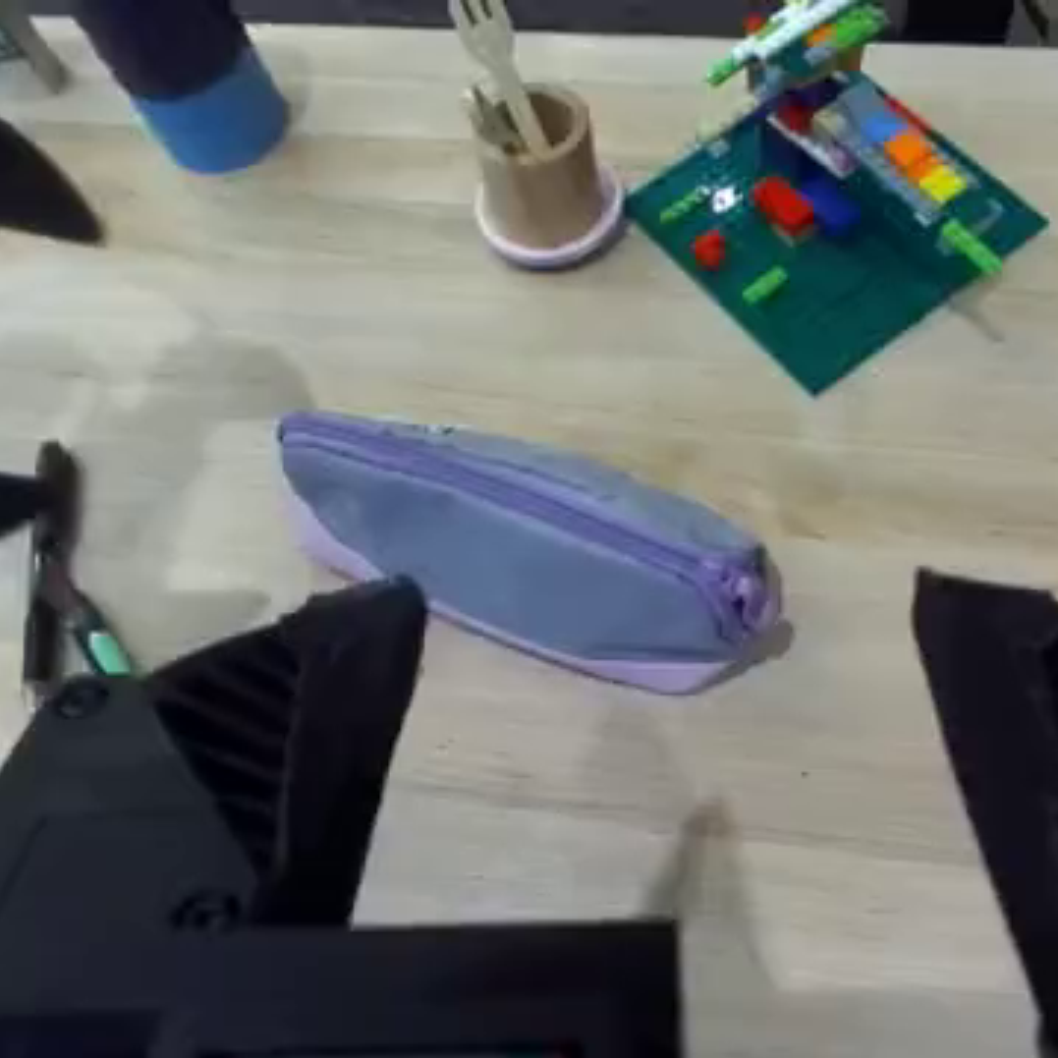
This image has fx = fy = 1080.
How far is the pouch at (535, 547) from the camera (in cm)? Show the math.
Physical size ~ 20.7 cm
Edge pixels: (280, 449), (759, 633)
Size in pixels = sqrt((759 - 280)**2 + (633 - 449)**2) = 513 px
Depth = focal length * physical size / size in pixels = 1080 * 20.7 / 513 = 43.6 cm
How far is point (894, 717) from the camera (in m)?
0.458
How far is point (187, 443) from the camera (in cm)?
54.8
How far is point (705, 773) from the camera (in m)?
0.455
